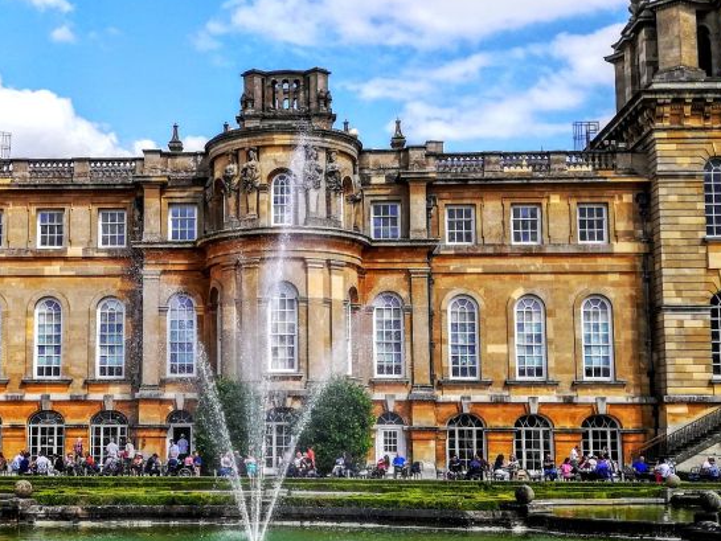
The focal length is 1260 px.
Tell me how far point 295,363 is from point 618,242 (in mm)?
11087

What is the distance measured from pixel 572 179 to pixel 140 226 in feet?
45.9

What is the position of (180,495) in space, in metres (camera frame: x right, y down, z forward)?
(-3.72, 4.64, 26.05)

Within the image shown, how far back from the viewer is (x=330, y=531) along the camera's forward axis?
2442 centimetres

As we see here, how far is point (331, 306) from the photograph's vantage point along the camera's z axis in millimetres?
37774

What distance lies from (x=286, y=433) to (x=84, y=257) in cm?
922

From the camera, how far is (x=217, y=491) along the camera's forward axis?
2767 cm

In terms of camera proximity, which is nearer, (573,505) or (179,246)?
(573,505)

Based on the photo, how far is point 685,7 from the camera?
40032 mm

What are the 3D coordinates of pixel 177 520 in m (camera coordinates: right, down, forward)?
(-3.66, 5.00, 25.30)

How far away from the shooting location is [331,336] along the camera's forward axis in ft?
124

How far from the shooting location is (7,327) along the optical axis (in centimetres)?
4012

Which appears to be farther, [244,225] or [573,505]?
[244,225]

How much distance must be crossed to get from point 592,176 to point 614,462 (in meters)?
8.94

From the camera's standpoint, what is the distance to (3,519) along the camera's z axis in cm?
2449

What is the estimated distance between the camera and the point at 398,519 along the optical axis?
24996 mm

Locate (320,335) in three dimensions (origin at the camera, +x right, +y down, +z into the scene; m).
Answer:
(-1.19, 1.93, 37.59)

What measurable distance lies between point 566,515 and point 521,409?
601 inches

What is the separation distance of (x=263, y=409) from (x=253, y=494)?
9.41 m

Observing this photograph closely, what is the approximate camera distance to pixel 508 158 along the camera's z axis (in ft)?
135

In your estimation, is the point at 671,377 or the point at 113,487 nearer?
the point at 113,487
